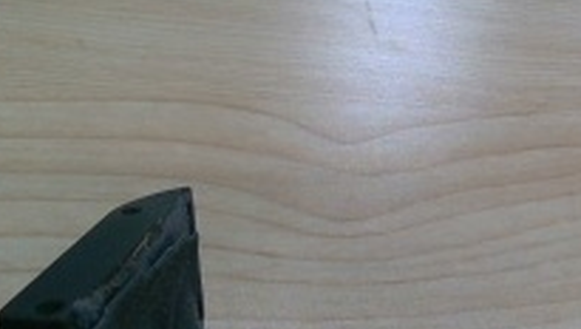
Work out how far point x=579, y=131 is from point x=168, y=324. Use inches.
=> It comes to 5.1 inches.
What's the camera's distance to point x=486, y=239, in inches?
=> 5.3 inches from the camera.
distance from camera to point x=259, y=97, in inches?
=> 6.2 inches from the camera.
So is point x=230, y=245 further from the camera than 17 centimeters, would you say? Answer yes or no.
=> No.
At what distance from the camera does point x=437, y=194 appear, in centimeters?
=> Roughly 14.2 centimeters.
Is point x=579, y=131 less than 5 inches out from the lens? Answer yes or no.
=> No.
